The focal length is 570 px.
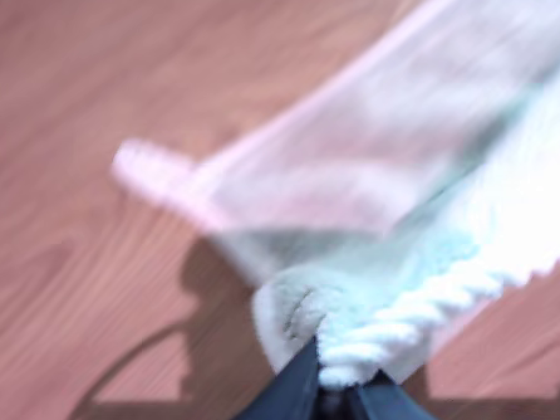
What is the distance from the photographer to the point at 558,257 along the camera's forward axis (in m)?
0.226

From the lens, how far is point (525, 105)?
0.830 feet

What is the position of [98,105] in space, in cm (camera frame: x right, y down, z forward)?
(-8.8, -5.1, 28.4)

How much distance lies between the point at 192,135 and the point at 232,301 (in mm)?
83

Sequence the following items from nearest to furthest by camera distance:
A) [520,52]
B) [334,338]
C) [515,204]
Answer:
[334,338], [515,204], [520,52]

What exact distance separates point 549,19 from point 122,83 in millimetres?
208

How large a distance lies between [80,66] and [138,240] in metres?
0.101

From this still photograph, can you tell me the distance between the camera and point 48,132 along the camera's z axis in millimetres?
281

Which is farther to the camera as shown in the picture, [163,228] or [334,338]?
[163,228]

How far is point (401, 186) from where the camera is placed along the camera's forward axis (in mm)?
247

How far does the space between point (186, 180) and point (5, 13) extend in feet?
0.472

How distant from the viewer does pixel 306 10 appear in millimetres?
290

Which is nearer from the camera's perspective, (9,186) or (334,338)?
(334,338)

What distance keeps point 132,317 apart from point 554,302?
0.566 feet

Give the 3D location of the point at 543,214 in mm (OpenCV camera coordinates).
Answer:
(110, 2, 233)

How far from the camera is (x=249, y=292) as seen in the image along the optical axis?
23.9cm

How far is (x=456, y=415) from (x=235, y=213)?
12.3 centimetres

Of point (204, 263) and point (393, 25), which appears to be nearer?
point (204, 263)

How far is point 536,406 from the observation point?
208 mm

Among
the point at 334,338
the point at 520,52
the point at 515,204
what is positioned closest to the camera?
the point at 334,338

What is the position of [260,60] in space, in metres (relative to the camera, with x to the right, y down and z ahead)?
(-0.009, -0.073, 0.282)

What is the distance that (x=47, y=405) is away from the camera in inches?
9.14

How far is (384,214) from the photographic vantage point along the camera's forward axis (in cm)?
24.3
